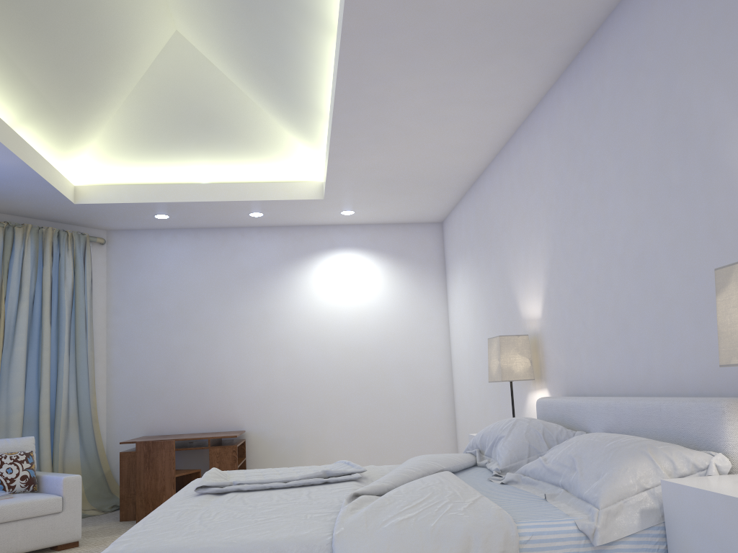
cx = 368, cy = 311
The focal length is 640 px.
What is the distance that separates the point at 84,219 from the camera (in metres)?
5.53

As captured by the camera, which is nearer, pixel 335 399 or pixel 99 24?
pixel 99 24

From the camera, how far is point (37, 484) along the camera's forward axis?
4245 mm

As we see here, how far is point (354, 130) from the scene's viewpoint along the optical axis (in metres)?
3.96

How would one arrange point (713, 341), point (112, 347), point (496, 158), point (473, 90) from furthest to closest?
1. point (112, 347)
2. point (496, 158)
3. point (473, 90)
4. point (713, 341)

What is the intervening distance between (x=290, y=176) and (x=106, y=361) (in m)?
2.37

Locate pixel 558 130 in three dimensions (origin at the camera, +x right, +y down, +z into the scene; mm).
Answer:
(1020, -971, 3440)

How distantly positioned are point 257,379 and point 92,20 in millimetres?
3218

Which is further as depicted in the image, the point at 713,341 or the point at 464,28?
the point at 464,28

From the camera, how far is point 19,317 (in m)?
5.14

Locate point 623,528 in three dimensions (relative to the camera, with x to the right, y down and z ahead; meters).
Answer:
(0.72, 0.62, 1.80)

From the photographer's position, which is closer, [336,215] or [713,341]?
[713,341]

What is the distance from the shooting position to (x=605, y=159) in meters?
2.93

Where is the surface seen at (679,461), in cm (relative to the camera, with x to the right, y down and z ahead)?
(94, 46, 192)

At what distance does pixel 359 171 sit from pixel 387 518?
129 inches

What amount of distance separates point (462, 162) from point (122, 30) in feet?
7.89

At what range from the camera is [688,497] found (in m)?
1.69

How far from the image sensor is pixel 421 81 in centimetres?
337

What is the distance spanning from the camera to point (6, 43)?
3.54 m

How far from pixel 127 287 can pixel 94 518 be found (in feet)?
6.67

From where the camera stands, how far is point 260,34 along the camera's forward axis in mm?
3806

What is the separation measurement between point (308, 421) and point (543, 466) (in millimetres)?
3737

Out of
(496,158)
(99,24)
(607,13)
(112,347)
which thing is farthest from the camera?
(112,347)
